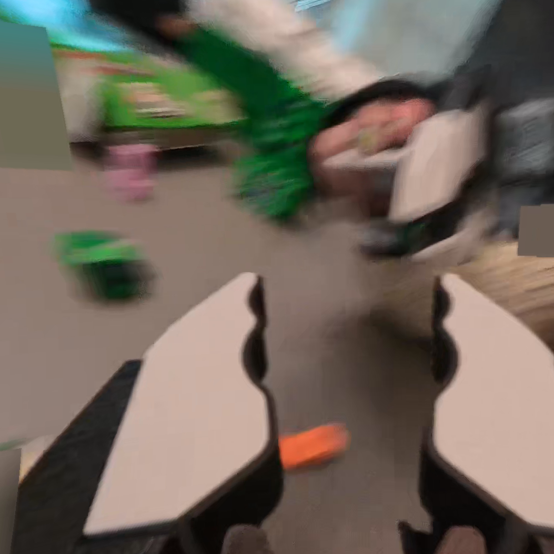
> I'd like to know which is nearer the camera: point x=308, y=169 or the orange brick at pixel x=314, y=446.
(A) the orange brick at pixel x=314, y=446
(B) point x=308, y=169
A
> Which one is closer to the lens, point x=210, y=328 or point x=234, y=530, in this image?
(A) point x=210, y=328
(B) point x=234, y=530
B
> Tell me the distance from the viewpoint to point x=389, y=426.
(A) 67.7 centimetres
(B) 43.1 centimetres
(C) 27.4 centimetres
C
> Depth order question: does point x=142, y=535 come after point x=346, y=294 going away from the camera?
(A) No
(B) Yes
A
